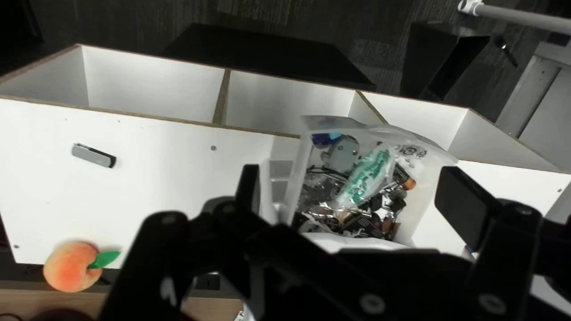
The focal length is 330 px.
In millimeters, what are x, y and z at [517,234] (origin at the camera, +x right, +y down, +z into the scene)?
(66, 21, 93)

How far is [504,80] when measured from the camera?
1391 mm

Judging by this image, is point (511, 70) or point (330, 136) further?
point (511, 70)

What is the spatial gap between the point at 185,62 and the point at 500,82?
1.323 meters

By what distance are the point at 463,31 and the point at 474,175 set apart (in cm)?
66.4

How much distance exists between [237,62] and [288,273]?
30.52 inches

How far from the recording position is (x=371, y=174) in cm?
34.8

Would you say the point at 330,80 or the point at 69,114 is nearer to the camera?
the point at 69,114

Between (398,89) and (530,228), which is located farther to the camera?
(398,89)

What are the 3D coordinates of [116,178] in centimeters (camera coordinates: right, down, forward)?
(-25.0, 2.4, 48.1)

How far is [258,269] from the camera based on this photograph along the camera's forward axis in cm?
9.5

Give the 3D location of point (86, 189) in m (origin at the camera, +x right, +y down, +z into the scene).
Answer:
(-0.298, 0.041, 0.487)

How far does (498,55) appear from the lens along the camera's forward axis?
1.328m

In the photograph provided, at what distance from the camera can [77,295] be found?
0.708m

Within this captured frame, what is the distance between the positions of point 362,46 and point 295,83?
60.9 cm

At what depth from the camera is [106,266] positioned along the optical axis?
0.561m

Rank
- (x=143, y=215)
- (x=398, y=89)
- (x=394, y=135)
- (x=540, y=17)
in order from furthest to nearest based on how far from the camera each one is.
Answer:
(x=398, y=89), (x=540, y=17), (x=143, y=215), (x=394, y=135)

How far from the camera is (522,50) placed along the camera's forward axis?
1.329 m

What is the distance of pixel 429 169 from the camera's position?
36.9 centimetres

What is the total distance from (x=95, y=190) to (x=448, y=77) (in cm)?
114.9

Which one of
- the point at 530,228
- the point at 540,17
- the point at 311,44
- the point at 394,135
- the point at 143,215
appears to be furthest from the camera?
the point at 311,44

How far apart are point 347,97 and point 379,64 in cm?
59.7

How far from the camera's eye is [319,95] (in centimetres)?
78.2
